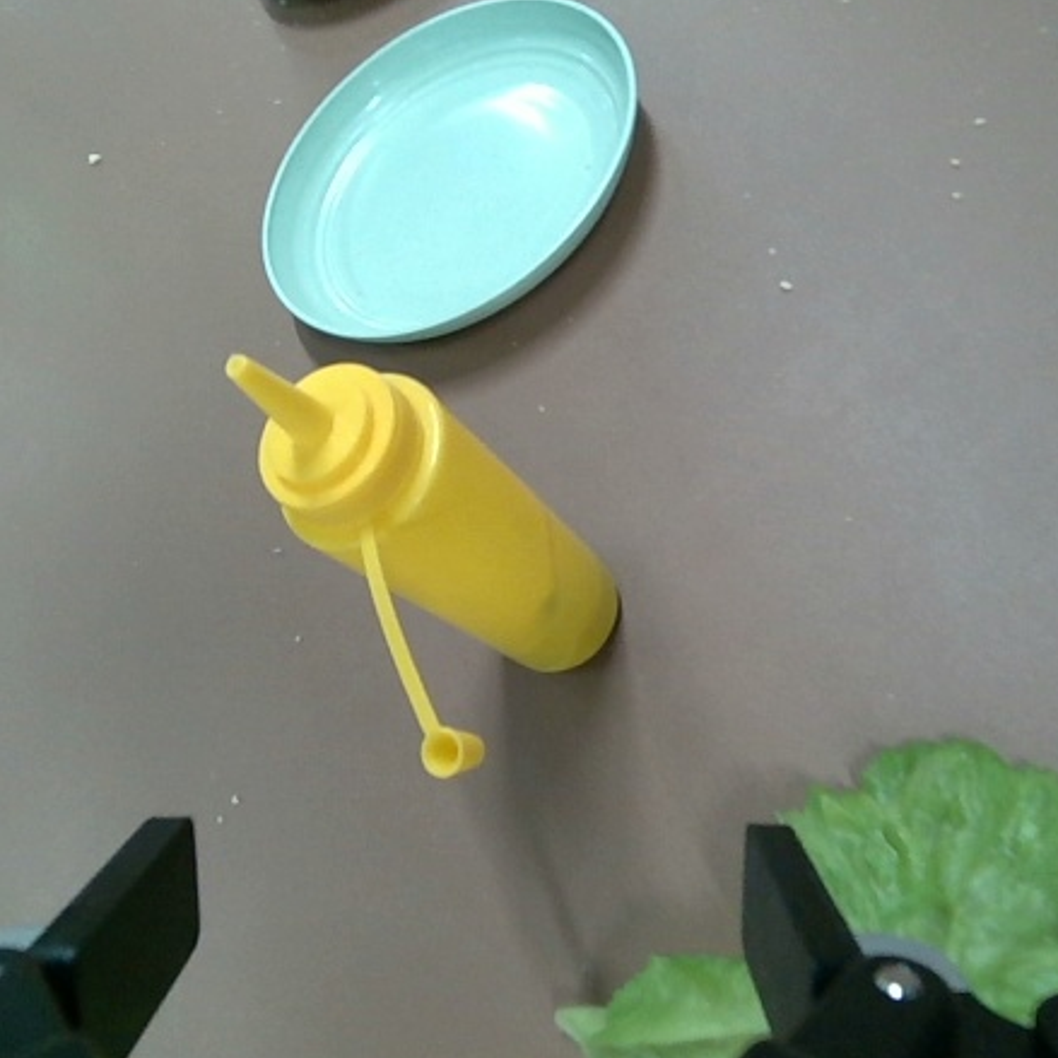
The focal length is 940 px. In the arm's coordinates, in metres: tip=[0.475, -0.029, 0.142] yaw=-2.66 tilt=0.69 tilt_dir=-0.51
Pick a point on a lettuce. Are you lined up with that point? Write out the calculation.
Lettuce: at (965, 851)
Where the gripper would land if lowered vertically: (703, 884)
Error right in the picture ≈ 0.076 m
Error up in the picture ≈ 0.005 m
Picture right, in the arm's axes = (cos(yaw), sin(yaw)) = (cos(-2.66), sin(-2.66)) = (-0.886, -0.463)
Picture up, in the arm's axes = (-sin(yaw), cos(yaw)) = (0.463, -0.886)
Move = error right × picture right + error up × picture up = 0.076 × (-0.886, -0.463) + 0.005 × (0.463, -0.886) = (-0.065, -0.040) m
Target = tip + move = (0.475, -0.029) + (-0.065, -0.040) = (0.410, -0.069) m
Length of the move = √((-0.065)² + (-0.040)²) = 0.076 m
Lined up (within 0.02 m)? 0.076 ≥ 0.02, so no
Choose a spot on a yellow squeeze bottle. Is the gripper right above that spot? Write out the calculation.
Yellow squeeze bottle: at (372, 466)
Where the gripper would land if lowered vertically: (703, 884)
Error right in the picture ≈ -0.030 m
Error up in the picture ≈ 0.083 m
Picture right, in the arm's axes = (cos(yaw), sin(yaw)) = (cos(-2.66), sin(-2.66)) = (-0.886, -0.463)
Picture up, in the arm's axes = (-sin(yaw), cos(yaw)) = (0.463, -0.886)
Move = error right × picture right + error up × picture up = -0.030 × (-0.886, -0.463) + 0.083 × (0.463, -0.886) = (0.065, -0.060) m
Target = tip + move = (0.475, -0.029) + (0.065, -0.060) = (0.540, -0.089) m
Length of the move = √(0.065² + (-0.060)²) = 0.088 m
Lined up (within 0.02 m)? 0.088 ≥ 0.02, so no
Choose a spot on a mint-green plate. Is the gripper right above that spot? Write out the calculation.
Mint-green plate: at (456, 165)
Where the gripper would land if lowered vertically: (703, 884)
Error right in the picture ≈ -0.093 m
Error up in the picture ≈ 0.333 m
Picture right, in the arm's axes = (cos(yaw), sin(yaw)) = (cos(-2.66), sin(-2.66)) = (-0.886, -0.463)
Picture up, in the arm's axes = (-sin(yaw), cos(yaw)) = (0.463, -0.886)
Move = error right × picture right + error up × picture up = -0.093 × (-0.886, -0.463) + 0.333 × (0.463, -0.886) = (0.237, -0.252) m
Target = tip + move = (0.475, -0.029) + (0.237, -0.252) = (0.712, -0.281) m
Length of the move = √(0.237² + (-0.252)²) = 0.346 m
Lined up (within 0.02 m)? 0.346 ≥ 0.02, so no
